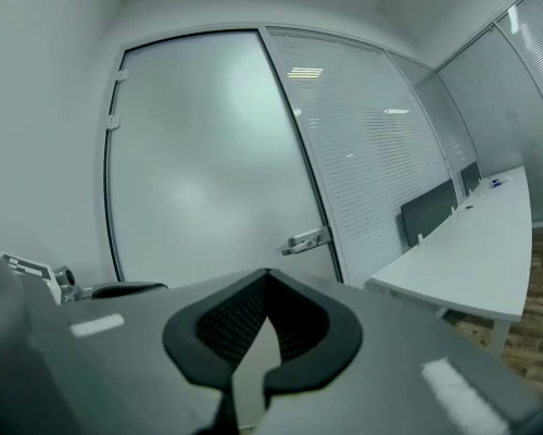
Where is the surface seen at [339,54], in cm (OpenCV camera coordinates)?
(49.4, -111.0, 76.4)

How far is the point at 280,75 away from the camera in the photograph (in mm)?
651

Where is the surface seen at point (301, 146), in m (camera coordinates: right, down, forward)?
(0.135, -0.314, 0.678)

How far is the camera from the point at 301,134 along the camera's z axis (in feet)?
2.152

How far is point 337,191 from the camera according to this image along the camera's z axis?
69.8 centimetres

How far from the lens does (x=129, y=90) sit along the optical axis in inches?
20.22

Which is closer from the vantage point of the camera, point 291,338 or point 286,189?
point 291,338

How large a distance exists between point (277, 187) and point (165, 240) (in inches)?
19.00

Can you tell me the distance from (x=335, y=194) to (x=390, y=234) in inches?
15.54

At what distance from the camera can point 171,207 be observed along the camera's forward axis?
1.861 feet

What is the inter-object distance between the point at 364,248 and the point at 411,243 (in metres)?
0.288

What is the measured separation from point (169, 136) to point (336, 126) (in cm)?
78.5

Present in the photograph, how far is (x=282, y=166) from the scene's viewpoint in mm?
658

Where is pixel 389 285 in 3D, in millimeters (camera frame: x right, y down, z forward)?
(465, 285, 570)

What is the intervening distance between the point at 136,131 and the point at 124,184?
0.246m

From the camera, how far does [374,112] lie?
781 mm

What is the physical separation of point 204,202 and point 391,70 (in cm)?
178.1

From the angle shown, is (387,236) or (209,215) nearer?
(209,215)

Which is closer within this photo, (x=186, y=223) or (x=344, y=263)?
(x=186, y=223)

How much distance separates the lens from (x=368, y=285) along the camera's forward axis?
71.6cm

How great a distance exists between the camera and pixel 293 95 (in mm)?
663

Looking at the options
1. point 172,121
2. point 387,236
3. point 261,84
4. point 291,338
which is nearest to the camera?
point 291,338

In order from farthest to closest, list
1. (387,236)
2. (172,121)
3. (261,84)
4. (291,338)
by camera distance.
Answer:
1. (387,236)
2. (261,84)
3. (172,121)
4. (291,338)
